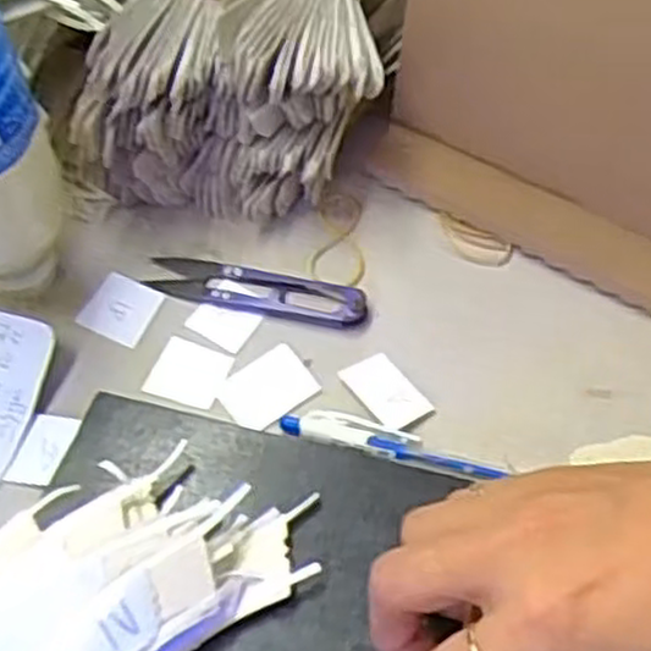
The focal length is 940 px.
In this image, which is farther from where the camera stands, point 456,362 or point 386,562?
point 456,362

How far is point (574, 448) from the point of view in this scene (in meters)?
0.382

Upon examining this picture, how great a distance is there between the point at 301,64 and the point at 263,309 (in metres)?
0.107

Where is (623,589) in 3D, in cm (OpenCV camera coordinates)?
(8.3, 7.4, 26.0)

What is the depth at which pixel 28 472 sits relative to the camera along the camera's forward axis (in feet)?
1.248

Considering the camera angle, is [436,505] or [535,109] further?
[535,109]

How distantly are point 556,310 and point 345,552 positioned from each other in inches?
6.04

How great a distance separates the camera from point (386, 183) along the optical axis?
0.454 m

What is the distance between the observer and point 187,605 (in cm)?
30.7

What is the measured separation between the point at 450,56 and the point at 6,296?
0.745 ft

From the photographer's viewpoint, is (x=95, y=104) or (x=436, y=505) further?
(x=95, y=104)

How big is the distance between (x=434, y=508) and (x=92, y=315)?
18.9 centimetres

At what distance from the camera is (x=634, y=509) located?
0.273 metres

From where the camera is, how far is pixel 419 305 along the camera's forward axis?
42.3 centimetres

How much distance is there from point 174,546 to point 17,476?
0.324 feet

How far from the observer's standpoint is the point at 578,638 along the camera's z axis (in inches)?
10.20

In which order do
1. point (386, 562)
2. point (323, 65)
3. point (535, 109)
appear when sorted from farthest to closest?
point (535, 109)
point (323, 65)
point (386, 562)

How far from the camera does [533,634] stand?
0.855ft

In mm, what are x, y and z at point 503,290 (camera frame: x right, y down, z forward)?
(82, -16, 426)

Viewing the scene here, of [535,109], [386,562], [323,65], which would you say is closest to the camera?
[386,562]

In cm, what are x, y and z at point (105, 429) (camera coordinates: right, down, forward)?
(-8.4, 4.0, 36.6)

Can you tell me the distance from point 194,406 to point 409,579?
14.7 cm

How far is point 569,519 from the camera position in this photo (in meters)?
0.276
